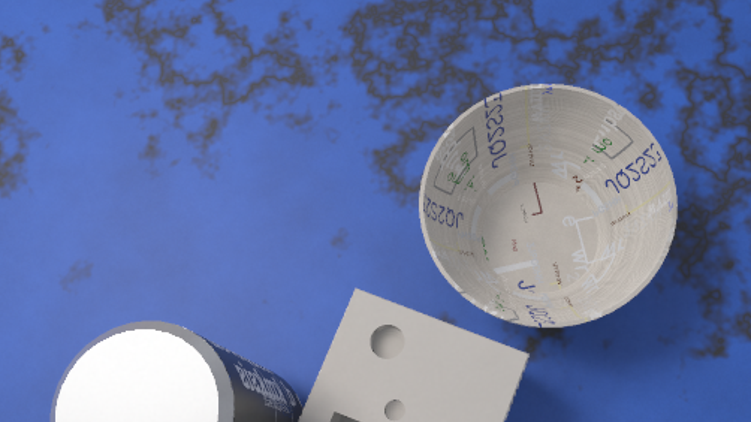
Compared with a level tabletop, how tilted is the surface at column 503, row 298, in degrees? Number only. 58
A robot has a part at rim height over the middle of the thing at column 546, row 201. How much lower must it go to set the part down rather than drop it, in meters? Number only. 0.053
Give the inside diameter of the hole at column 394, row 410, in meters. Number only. 0.009
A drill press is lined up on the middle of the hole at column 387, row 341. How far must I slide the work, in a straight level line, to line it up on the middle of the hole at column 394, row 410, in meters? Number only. 0.029
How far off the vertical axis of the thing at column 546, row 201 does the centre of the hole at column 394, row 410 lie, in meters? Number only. 0.112
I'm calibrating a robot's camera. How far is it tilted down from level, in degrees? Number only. 69
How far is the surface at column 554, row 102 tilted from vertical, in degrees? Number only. 15
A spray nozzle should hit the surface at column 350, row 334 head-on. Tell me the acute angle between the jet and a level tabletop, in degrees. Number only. 90
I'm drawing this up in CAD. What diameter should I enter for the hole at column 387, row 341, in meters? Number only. 0.015
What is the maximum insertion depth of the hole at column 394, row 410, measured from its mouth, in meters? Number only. 0.004
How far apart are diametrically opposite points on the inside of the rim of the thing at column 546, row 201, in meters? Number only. 0.109
